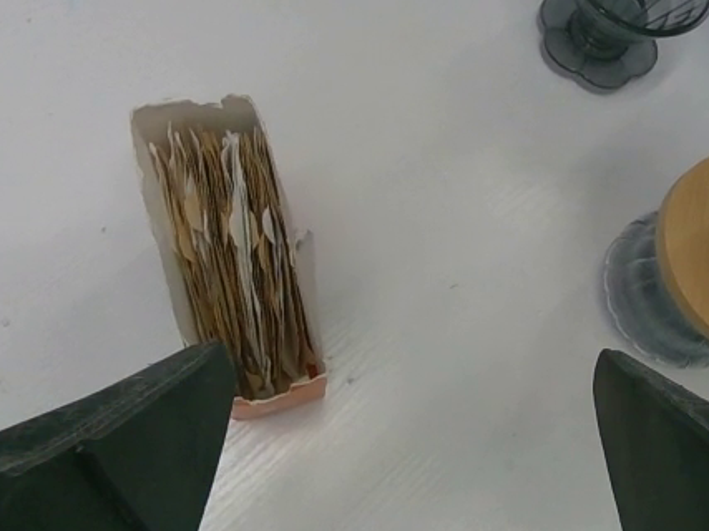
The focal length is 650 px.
**Point (73, 9) is it farther from camera than point (88, 360)? True or false?**
True

**Please report the distance between the lens and point (502, 163). Roughly is fine.**
Roughly 45cm

**Any idea how far point (641, 482) is from point (138, 213)? Roughly is fine.**
Roughly 38cm

**Along the viewing direction, how far away is point (645, 251)? Roughly is fine.**
Roughly 39cm

**Tell me if point (641, 482) is farther away than point (138, 213). True or false?**
False

**Give me the range from the camera to point (568, 435). Roughly is fine.**
Roughly 40cm

